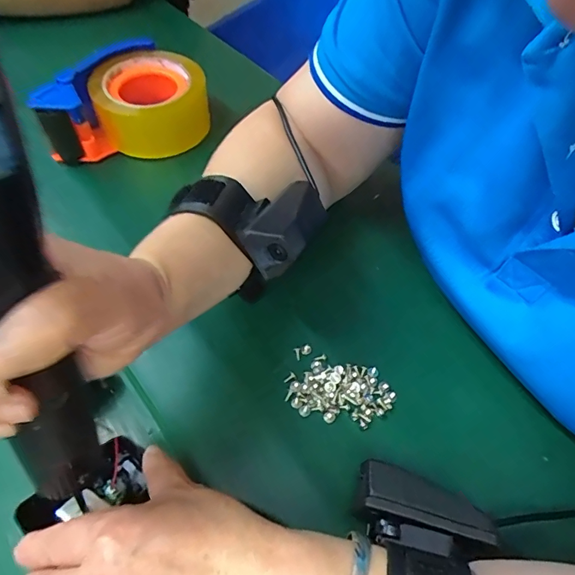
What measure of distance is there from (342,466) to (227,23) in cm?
90.4

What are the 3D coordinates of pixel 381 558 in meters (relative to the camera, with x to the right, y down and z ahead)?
(0.041, 0.120, 0.191)

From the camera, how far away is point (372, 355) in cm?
30.5

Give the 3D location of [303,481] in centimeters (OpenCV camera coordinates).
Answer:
(0.9, 11.8, 26.2)

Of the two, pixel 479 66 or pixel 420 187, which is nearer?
pixel 479 66

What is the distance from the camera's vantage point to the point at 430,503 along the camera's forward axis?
222 millimetres

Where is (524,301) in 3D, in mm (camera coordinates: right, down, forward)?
(142, 9, 258)

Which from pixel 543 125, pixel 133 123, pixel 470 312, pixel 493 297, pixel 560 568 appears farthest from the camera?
pixel 133 123

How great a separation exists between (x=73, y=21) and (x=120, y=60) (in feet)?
0.744

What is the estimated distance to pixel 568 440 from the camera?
0.278 meters

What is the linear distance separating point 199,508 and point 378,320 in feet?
0.615

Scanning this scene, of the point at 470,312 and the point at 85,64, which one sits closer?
the point at 470,312

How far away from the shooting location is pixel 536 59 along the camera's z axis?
173 millimetres

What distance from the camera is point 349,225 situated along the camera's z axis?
38.2 centimetres

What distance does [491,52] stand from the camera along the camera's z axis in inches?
8.38

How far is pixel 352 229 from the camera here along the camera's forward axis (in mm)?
380

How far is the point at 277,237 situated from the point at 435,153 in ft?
0.383

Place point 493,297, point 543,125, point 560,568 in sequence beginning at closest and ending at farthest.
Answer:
point 543,125
point 560,568
point 493,297

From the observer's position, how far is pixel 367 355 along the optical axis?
12.04 inches

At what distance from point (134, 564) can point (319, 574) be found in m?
0.076

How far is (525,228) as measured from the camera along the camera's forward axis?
0.242 meters

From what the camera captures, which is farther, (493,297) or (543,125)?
(493,297)
